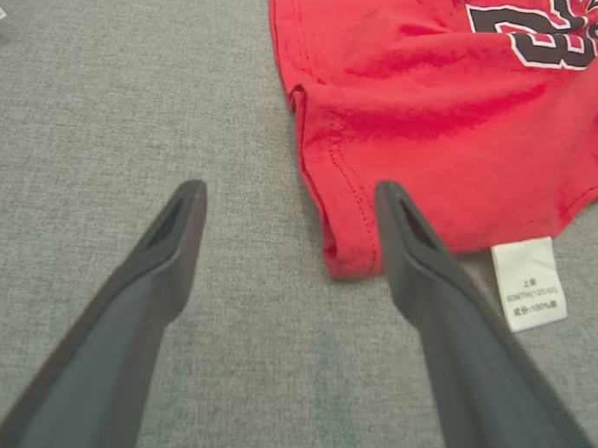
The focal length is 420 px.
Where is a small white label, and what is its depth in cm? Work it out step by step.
Location: (532, 299)
Edge pixels: (520, 242), (538, 324)
Apparent size = sqrt((538 - 520)**2 + (324 - 242)**2) = 84 px
Real size ~ 3.1 cm
Depth = focal length * real size / apparent size = 420 * 3.1 / 84 = 15.5 cm
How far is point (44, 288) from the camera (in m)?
0.138
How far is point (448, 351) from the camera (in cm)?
6.6
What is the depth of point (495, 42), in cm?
24.2
